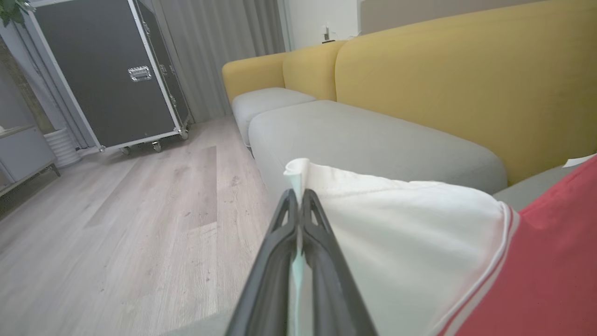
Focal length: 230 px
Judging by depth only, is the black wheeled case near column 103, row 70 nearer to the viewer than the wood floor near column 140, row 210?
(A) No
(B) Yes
A
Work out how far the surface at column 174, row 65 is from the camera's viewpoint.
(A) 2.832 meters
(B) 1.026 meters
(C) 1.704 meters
A
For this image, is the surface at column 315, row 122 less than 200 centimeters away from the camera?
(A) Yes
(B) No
A
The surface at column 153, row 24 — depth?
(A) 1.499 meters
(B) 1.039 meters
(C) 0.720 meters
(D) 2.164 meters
D
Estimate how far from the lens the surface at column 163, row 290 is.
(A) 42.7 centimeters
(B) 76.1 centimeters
B
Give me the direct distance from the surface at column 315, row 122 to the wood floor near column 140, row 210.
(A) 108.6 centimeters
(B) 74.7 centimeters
A
